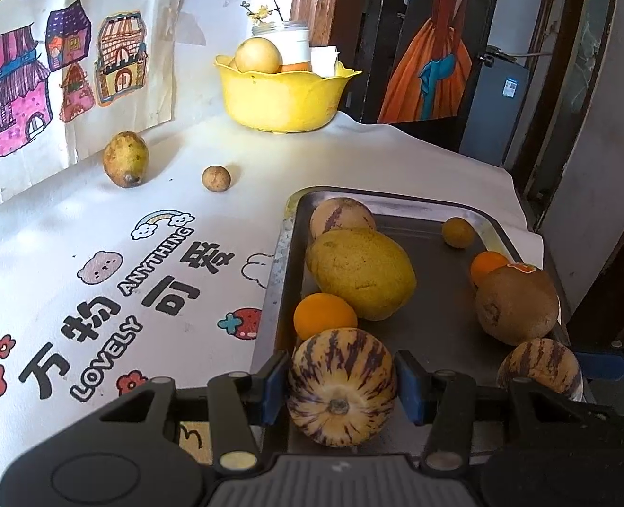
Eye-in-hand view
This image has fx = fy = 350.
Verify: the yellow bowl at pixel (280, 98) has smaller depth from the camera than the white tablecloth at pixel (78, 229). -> nope
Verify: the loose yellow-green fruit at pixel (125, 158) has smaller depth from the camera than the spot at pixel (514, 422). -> nope
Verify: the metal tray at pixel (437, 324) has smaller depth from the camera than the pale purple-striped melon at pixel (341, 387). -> nope
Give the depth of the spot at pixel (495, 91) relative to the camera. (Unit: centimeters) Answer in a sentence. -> Seen from the camera, the spot at pixel (495, 91) lies at a depth of 150.1cm.
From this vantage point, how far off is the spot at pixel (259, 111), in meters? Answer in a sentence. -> The spot at pixel (259, 111) lies at roughly 0.442m from the camera.
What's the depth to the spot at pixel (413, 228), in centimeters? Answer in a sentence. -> The spot at pixel (413, 228) appears at a camera distance of 31.2cm.
